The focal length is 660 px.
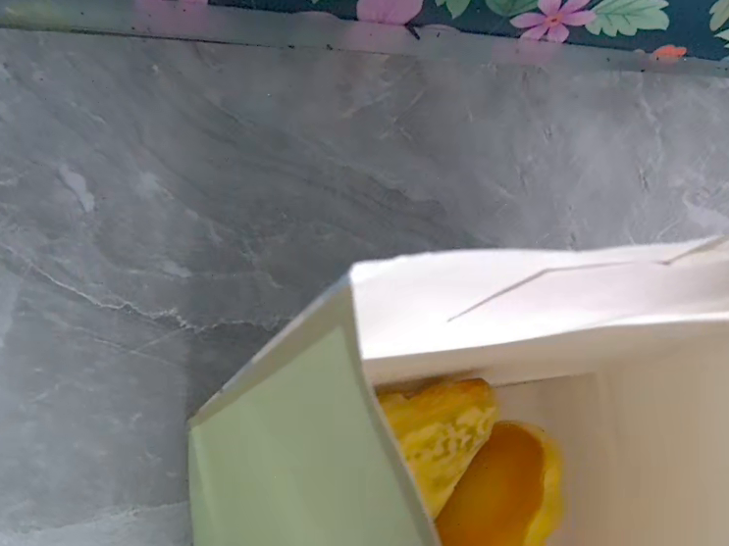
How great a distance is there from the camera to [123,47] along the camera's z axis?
37.2 centimetres

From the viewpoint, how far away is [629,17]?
0.474 metres

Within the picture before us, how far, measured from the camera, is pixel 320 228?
1.247 ft

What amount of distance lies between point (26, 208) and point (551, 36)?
14.09 inches

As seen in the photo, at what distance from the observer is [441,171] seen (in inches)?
16.26

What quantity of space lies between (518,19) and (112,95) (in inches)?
10.51

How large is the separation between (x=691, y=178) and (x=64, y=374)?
17.01 inches

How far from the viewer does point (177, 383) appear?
0.338 meters

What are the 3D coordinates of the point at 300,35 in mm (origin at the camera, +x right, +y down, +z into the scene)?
(-36, -134, 416)

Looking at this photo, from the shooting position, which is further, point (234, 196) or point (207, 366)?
point (234, 196)

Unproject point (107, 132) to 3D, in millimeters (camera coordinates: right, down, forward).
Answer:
(-126, -65, 358)

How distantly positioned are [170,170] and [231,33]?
0.305ft

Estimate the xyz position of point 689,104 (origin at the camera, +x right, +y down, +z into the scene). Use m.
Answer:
(0.258, -0.125, 0.497)

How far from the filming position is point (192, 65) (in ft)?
1.249

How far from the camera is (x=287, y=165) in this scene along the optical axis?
0.383 m

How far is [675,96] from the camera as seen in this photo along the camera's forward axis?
1.621ft

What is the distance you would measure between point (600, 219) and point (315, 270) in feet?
0.680

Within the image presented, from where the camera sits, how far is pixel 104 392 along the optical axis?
12.90 inches

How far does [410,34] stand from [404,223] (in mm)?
123
